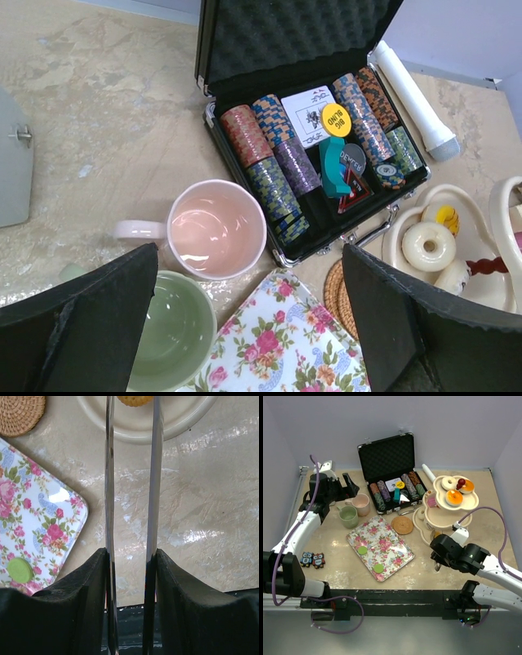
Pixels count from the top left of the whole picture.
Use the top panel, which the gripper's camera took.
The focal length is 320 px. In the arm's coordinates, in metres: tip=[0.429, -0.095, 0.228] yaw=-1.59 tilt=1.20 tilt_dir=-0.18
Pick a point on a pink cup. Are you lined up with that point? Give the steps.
Pink cup: pixel (216, 229)
Going straight down, the gripper lands at: (195, 273)
Offset right in the picture ≈ 0.035 m
Offset up in the picture ≈ 0.057 m
Picture right, in the arm's axes = (cos(yaw), sin(yaw)) = (cos(-1.59), sin(-1.59)) = (-0.019, -1.000)
Picture up, in the arm's axes = (-sin(yaw), cos(yaw)) = (1.000, -0.019)
Move = offset right * picture right + offset up * picture up = 0.035 * (-0.019, -1.000) + 0.057 * (1.000, -0.019) = (0.056, -0.036) m
Target = tip + move = (0.429, -0.095) + (0.056, -0.036) = (0.485, -0.131) m
Length of the move = sqrt(0.056^2 + (-0.036)^2) = 0.067 m
Lined up (within 0.02 m)? 0.067 >= 0.02, so no
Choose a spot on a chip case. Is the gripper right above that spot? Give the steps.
Chip case: pixel (302, 49)
Going straight down, the gripper lands at: (195, 273)
Offset right in the picture ≈ 0.119 m
Offset up in the picture ≈ 0.287 m
Picture right, in the arm's axes = (cos(yaw), sin(yaw)) = (cos(-1.59), sin(-1.59)) = (-0.019, -1.000)
Picture up, in the arm's axes = (-sin(yaw), cos(yaw)) = (1.000, -0.019)
Move = offset right * picture right + offset up * picture up = 0.119 * (-0.019, -1.000) + 0.287 * (1.000, -0.019) = (0.285, -0.124) m
Target = tip + move = (0.429, -0.095) + (0.285, -0.124) = (0.714, -0.219) m
Length of the move = sqrt(0.285^2 + (-0.124)^2) = 0.311 m
Lined up (within 0.02 m)? 0.311 >= 0.02, so no
